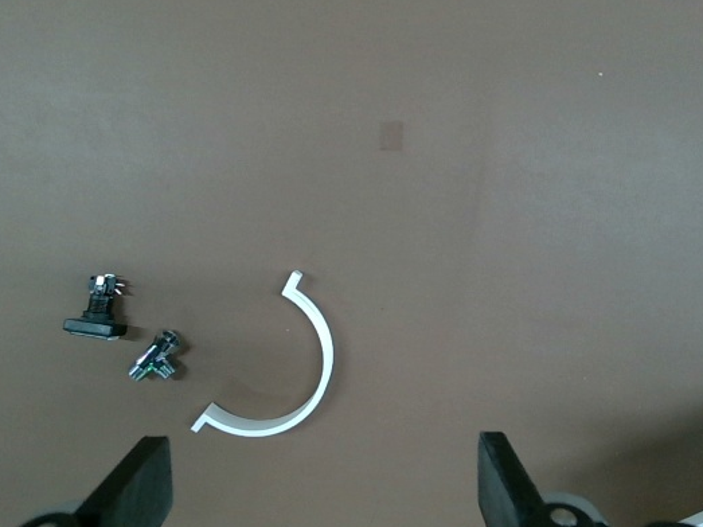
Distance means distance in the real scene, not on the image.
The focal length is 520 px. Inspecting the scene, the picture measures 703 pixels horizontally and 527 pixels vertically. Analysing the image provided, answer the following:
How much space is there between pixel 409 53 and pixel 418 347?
0.295m

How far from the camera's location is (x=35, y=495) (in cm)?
57.1

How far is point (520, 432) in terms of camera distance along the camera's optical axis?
0.535 metres

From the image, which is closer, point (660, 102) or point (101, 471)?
point (660, 102)

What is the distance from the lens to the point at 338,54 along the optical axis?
511mm

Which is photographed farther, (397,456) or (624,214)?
(397,456)

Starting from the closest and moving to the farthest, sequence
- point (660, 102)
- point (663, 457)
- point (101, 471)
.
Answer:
point (660, 102), point (663, 457), point (101, 471)

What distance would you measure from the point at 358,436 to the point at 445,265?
7.83 inches

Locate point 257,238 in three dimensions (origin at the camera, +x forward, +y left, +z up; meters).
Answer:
(0.532, 0.096, 0.025)

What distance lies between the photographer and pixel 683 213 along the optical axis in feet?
1.659

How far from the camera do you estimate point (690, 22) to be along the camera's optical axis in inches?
19.24

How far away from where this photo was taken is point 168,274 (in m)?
0.541

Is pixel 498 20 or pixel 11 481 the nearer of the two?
pixel 498 20

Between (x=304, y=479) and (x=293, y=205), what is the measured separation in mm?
287

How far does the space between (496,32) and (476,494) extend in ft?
1.535

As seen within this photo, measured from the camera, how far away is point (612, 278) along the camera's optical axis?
51.6 centimetres

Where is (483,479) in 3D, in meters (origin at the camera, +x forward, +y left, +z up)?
(0.147, -0.037, -0.061)

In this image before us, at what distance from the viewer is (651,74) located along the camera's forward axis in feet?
1.625

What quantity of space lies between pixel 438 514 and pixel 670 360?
284 millimetres

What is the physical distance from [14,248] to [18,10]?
0.243 metres

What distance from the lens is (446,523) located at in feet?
1.799

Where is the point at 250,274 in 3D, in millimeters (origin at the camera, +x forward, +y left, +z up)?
(536, 103, -12)

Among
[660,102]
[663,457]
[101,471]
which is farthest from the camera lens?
[101,471]
